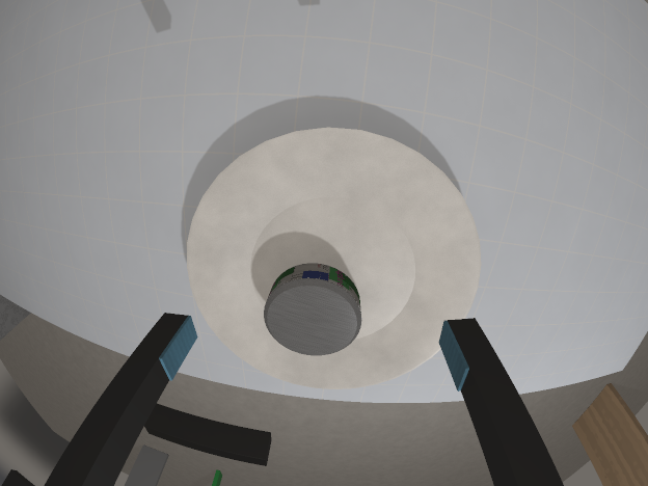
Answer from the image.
Input: What's the distance to the can at [314, 309] from the camera position (cm)?
Output: 23.4
Input: point [307, 0] further than 10 centimetres from cam
Output: Yep
Input: How far is it from point [591, 317] over to the plate at [346, 227] (cm)?
Output: 37.4
Input: Guess how far point [591, 317] is from the lens. Give it in cm.
Output: 27.5
Input: Distance from camera to the plate at [346, 227]: does it exceed 20 centimetres?
Output: Yep
Input: Find the depth of point [536, 219]. Give it in cm.
Output: 23.0
